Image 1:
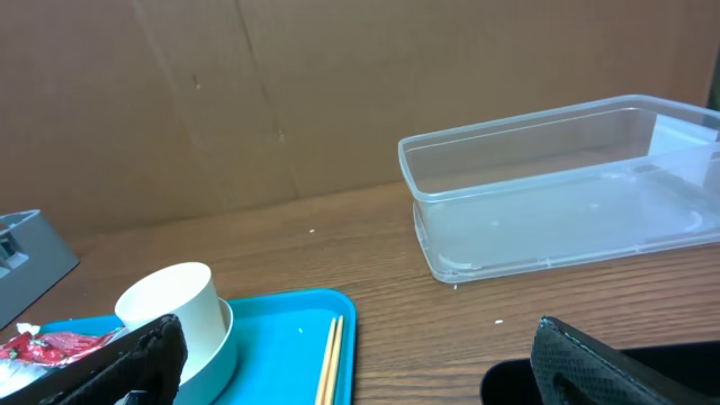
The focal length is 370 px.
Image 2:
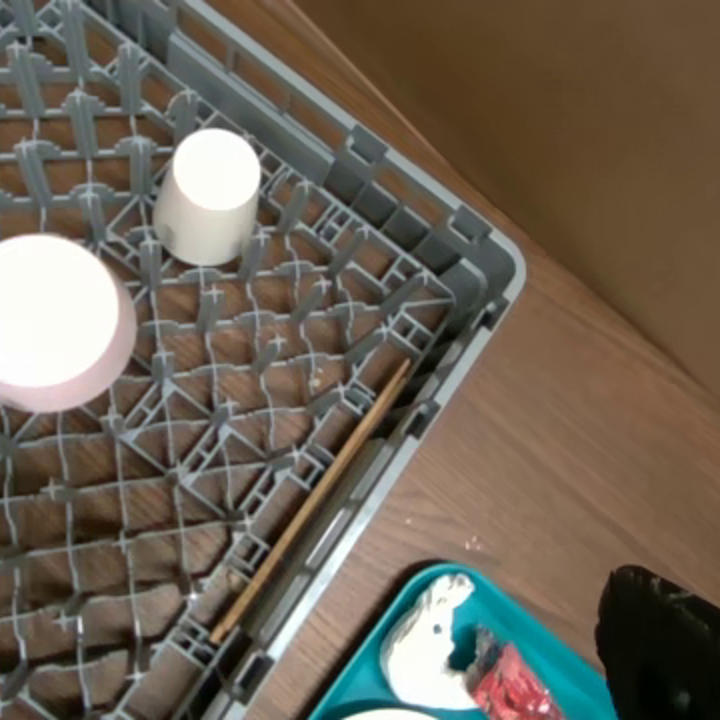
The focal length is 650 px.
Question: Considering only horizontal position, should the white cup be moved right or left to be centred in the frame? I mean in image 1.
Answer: Right

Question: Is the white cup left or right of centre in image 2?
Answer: Left

